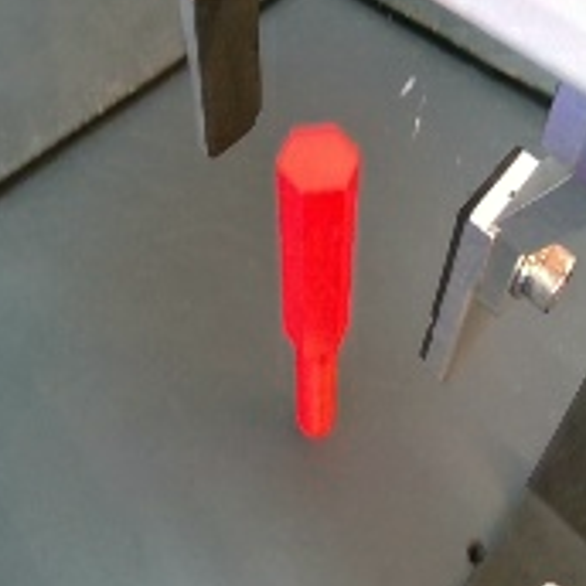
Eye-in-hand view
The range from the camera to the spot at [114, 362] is 237 millimeters.
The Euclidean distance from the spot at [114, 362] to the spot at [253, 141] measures 129 millimeters.
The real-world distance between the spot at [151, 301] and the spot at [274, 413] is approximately 76 millimeters.
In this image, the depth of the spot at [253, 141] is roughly 312 millimeters.
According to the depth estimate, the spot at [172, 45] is 344 millimeters from the camera.
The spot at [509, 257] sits 110 millimeters from the camera.
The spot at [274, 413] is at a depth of 221 millimeters.
